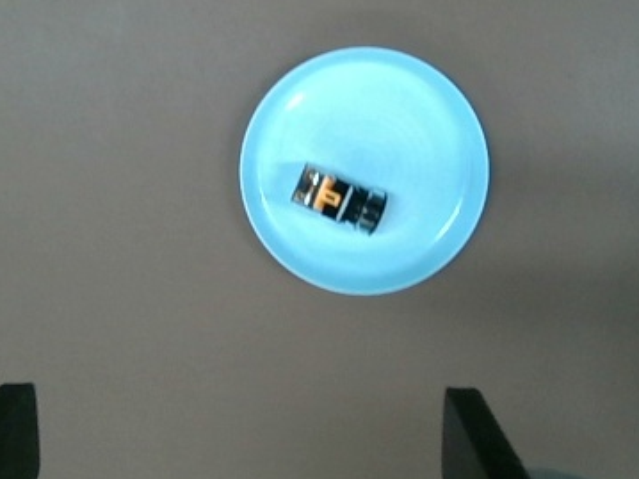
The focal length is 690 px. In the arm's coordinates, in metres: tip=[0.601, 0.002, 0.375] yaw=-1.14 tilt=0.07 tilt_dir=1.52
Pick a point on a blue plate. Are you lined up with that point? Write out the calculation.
Blue plate: pixel (367, 113)
Going straight down, the gripper lands at: (302, 217)
Gap right in the picture ~ 0.052 m
Gap up in the picture ~ 0.080 m
Picture right, in the arm's axes = (cos(yaw), sin(yaw)) = (cos(-1.14), sin(-1.14)) = (0.418, -0.909)
Picture up, in the arm's axes = (-sin(yaw), cos(yaw)) = (0.909, 0.418)
Move = gap right * picture right + gap up * picture up = 0.052 * (0.418, -0.909) + 0.080 * (0.909, 0.418) = (0.094, -0.014) m
Goal = tip + move = (0.601, 0.002) + (0.094, -0.014) = (0.695, -0.012) m
Distance to move = sqrt(0.094**2 + (-0.014)**2) = 0.095 m
Lined up (within 0.02 m)? 0.095 >= 0.02, so no
